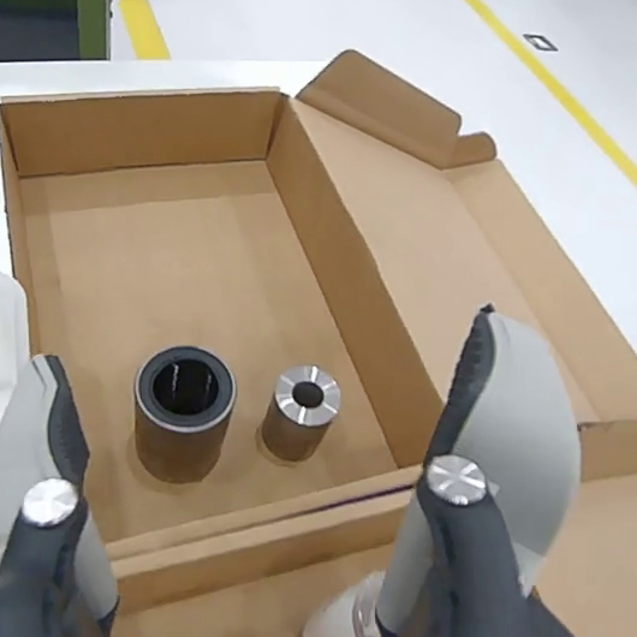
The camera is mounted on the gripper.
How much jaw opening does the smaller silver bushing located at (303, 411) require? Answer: 3.7 cm.
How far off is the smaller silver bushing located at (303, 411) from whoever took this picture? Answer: 32.0 cm.
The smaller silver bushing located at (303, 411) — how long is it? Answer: 6.2 cm.
